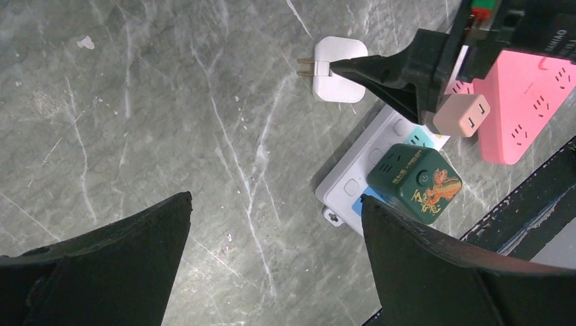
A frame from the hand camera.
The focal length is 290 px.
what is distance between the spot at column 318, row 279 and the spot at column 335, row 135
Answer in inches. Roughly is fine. Looks like 7 in.
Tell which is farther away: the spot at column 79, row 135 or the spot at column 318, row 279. The spot at column 318, row 279 is deeper.
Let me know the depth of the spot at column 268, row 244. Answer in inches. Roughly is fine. The spot at column 268, row 244 sits about 13 in away.
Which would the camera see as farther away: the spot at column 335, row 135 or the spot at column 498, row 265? The spot at column 335, row 135 is further away.
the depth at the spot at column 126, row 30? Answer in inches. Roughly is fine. Depth: 10 in.
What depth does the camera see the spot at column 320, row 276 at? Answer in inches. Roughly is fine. Depth: 14 in.
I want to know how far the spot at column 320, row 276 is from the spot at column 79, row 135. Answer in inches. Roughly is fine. My estimate is 12 in.
